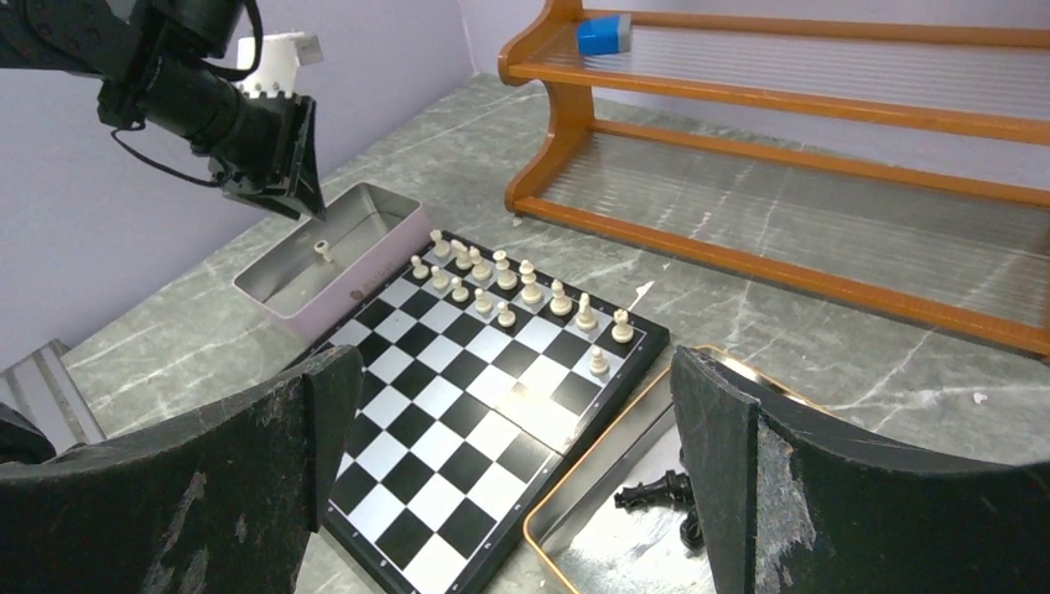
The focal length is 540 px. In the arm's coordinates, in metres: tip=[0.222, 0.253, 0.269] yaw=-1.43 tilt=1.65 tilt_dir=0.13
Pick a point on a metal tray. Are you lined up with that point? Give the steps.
Metal tray: pixel (607, 550)
Going straight down, the gripper lands: below the picture
Gap right in the picture ~ 0.009 m
Gap up in the picture ~ 0.039 m
Picture right, in the arm's axes = (cos(yaw), sin(yaw)) = (cos(-1.43), sin(-1.43)) = (0.140, -0.990)
Picture up, in the arm's axes = (-sin(yaw), cos(yaw)) = (0.990, 0.140)
Move = gap right * picture right + gap up * picture up = 0.009 * (0.140, -0.990) + 0.039 * (0.990, 0.140) = (0.040, -0.003) m
New position = tip + move = (0.222, 0.253) + (0.040, -0.003) = (0.262, 0.250) m
Distance to move = sqrt(0.040**2 + (-0.003)**2) = 0.040 m
Lined up (within 0.02 m)? 0.040 >= 0.02, so no
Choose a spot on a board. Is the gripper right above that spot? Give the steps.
Board: pixel (487, 408)
Going straight down, the gripper lands: below the picture
Gap right in the picture ~ -0.076 m
Gap up in the picture ~ 0.146 m
Picture right, in the arm's axes = (cos(yaw), sin(yaw)) = (cos(-1.43), sin(-1.43)) = (0.140, -0.990)
Picture up, in the arm's axes = (-sin(yaw), cos(yaw)) = (0.990, 0.140)
Move = gap right * picture right + gap up * picture up = -0.076 * (0.140, -0.990) + 0.146 * (0.990, 0.140) = (0.134, 0.096) m
New position = tip + move = (0.222, 0.253) + (0.134, 0.096) = (0.356, 0.349) m
Distance to move = sqrt(0.134**2 + 0.096**2) = 0.165 m
Lined up (within 0.02 m)? 0.165 >= 0.02, so no
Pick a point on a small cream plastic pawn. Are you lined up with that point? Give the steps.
Small cream plastic pawn: pixel (508, 318)
Going straight down, the gripper lands: below the picture
Gap right in the picture ~ -0.061 m
Gap up in the picture ~ 0.235 m
Picture right, in the arm's axes = (cos(yaw), sin(yaw)) = (cos(-1.43), sin(-1.43)) = (0.140, -0.990)
Picture up, in the arm's axes = (-sin(yaw), cos(yaw)) = (0.990, 0.140)
Move = gap right * picture right + gap up * picture up = -0.061 * (0.140, -0.990) + 0.235 * (0.990, 0.140) = (0.224, 0.093) m
New position = tip + move = (0.222, 0.253) + (0.224, 0.093) = (0.446, 0.346) m
Distance to move = sqrt(0.224**2 + 0.093**2) = 0.243 m
Lined up (within 0.02 m)? 0.243 >= 0.02, so no
